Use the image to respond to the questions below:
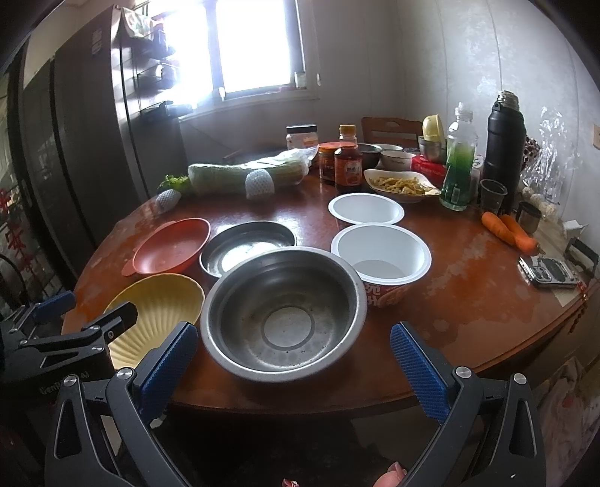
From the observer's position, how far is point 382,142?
1.181 meters

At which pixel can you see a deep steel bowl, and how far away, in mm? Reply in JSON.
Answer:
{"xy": [283, 313], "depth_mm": 234}

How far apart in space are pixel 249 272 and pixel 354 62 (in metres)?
1.542

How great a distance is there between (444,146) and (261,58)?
1362 millimetres

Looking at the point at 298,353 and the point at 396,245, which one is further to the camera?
the point at 396,245

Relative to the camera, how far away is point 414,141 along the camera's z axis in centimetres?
115.6

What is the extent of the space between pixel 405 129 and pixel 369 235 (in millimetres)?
1279

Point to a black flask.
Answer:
(503, 146)

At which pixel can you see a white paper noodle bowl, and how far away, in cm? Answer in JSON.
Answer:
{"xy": [381, 259], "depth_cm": 28.0}

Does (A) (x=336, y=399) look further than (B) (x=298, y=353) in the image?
No

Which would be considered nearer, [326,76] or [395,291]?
[395,291]

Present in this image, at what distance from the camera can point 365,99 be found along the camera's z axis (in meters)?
1.204

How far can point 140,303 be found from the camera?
24.6 centimetres

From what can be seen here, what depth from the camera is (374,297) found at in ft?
0.716

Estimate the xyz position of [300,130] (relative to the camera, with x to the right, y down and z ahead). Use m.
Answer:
(0.013, -0.363, 0.600)

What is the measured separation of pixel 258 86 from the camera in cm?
121.1

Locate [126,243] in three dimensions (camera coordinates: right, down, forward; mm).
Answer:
(-369, -28, 407)

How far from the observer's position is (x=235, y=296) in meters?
0.232

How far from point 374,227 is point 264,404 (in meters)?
0.224

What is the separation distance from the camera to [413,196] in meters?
0.410

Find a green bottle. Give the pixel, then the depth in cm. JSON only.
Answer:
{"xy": [458, 169], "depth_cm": 35.7}

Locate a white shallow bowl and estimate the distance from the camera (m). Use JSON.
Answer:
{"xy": [366, 210], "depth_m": 0.356}
